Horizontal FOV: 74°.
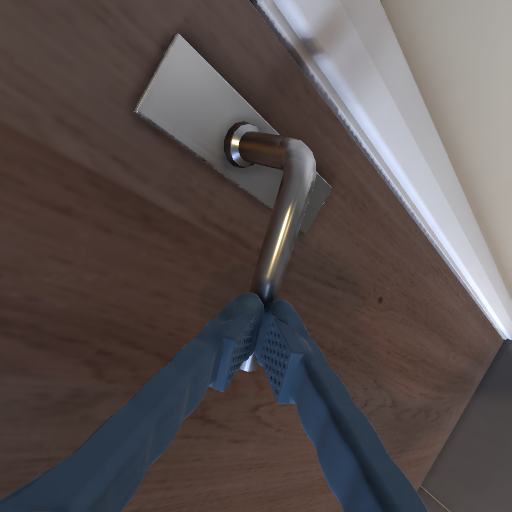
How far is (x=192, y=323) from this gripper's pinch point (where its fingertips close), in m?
0.071

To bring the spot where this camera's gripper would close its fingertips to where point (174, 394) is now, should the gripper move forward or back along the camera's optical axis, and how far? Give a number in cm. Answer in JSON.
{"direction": "back", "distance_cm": 7.4}

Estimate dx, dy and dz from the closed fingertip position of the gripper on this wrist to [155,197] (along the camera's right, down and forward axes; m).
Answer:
(-0.056, -0.066, 0.008)

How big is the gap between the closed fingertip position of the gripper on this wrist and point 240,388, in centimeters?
13.6

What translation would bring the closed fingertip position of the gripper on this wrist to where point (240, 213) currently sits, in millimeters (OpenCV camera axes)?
(-12, -62, 46)

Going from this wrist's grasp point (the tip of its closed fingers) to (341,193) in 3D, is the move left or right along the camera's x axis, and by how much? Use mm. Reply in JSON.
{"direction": "right", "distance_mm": 67}

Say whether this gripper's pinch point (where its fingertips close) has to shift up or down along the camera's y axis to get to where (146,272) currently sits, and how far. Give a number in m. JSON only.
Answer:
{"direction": "up", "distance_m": 0.025}

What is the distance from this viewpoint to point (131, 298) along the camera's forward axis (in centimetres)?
19.4

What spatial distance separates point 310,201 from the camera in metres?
0.248

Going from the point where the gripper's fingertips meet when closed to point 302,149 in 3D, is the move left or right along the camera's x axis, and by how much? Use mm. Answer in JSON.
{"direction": "right", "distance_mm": 20}

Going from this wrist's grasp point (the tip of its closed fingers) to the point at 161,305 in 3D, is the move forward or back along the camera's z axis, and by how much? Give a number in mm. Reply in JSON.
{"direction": "forward", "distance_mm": 34}

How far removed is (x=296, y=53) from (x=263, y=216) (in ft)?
0.329

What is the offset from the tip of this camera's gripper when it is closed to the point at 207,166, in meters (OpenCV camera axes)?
(-0.030, -0.085, 0.020)

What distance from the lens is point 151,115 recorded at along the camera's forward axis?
161 mm

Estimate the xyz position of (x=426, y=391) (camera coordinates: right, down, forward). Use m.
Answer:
(0.314, 0.250, 0.626)

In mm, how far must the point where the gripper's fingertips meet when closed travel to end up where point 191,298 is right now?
64

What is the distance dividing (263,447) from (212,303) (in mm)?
197

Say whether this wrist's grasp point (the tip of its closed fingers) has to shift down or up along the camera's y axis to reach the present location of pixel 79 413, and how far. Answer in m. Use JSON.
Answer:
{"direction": "down", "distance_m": 0.058}

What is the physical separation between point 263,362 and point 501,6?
39.5 cm

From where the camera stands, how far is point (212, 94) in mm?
175
